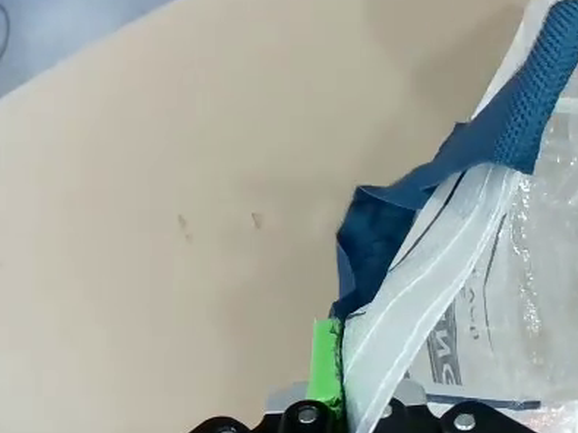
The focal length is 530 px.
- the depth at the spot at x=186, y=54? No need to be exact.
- 401 millimeters
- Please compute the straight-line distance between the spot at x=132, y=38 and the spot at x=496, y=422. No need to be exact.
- 405 millimeters
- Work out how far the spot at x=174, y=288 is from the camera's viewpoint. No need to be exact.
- 402 millimeters
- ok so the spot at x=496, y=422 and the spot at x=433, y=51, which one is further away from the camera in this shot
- the spot at x=433, y=51
